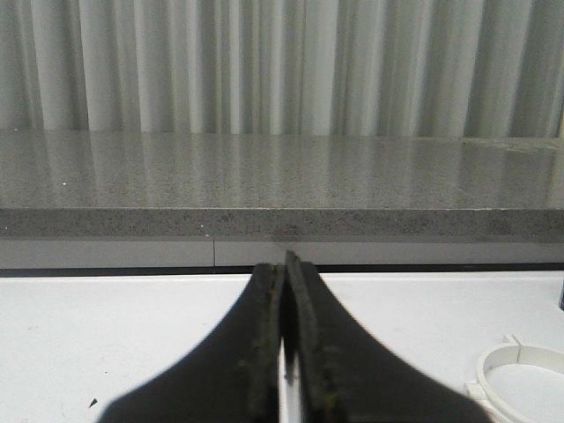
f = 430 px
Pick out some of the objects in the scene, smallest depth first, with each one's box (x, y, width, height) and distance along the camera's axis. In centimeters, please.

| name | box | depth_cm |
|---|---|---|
| black object | [100, 252, 390, 171] | 6.7 |
| white plastic ring | [466, 335, 98, 88] | 42.3 |

